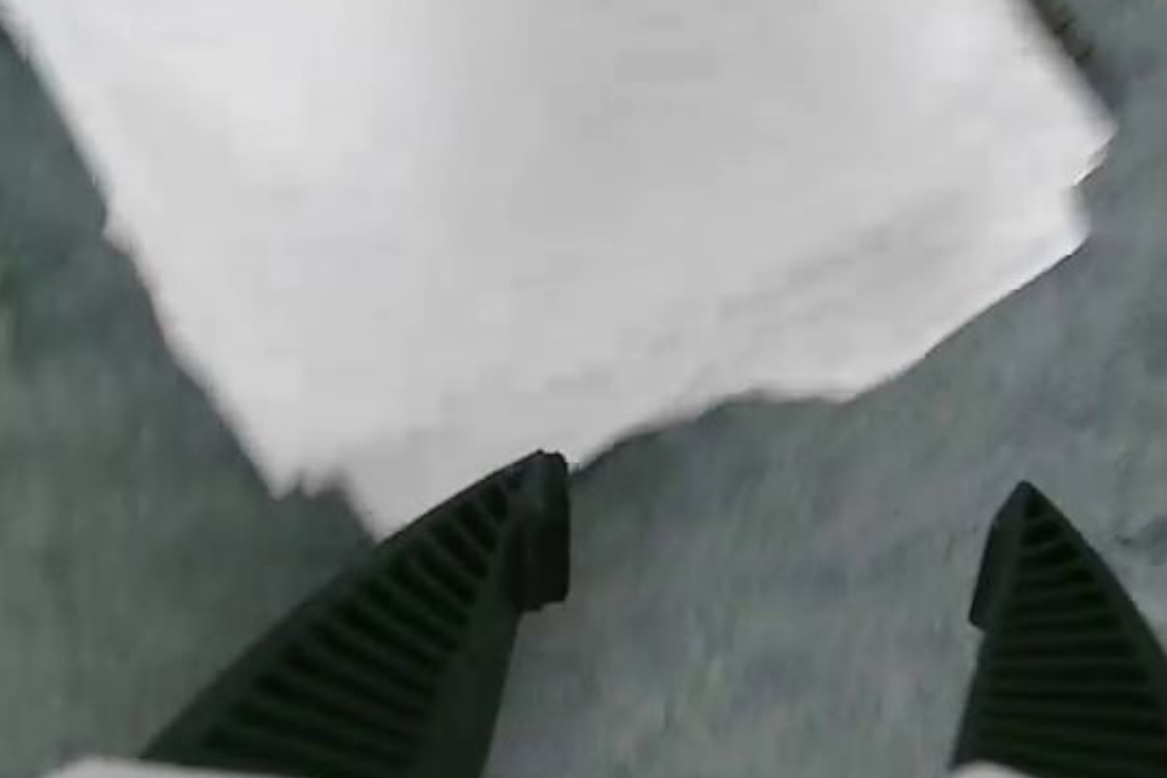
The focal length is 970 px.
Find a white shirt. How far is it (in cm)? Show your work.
Position in the image: (550, 106)
Opposite edges: (89, 169), (1092, 169)
Span in the image = 1092 - 89 = 1003 px
Actual span ≈ 22.9 cm
Distance from the camera = focal length × actual span / span in the image = 970 × 22.9 / 1003 = 22.1 cm
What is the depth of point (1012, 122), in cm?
23.4
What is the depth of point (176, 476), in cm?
21.5
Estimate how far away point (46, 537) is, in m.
0.213
